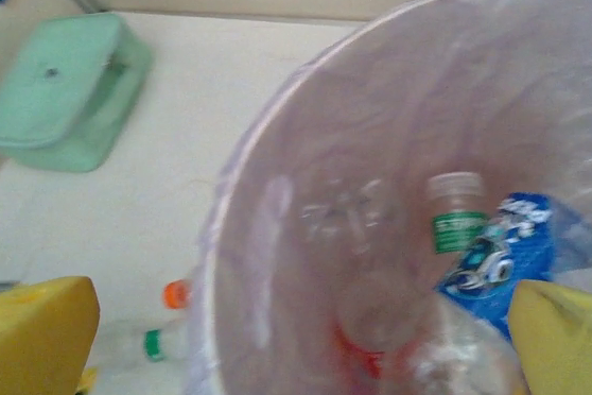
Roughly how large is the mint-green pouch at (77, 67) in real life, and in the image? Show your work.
True span ≈ 27.6 cm
Endpoints: (28, 165), (105, 14)
Span in the image = sqrt((105 - 28)^2 + (165 - 14)^2) = 169 px
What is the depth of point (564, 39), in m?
0.219
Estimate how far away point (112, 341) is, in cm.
48.9
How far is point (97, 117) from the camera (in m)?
0.628
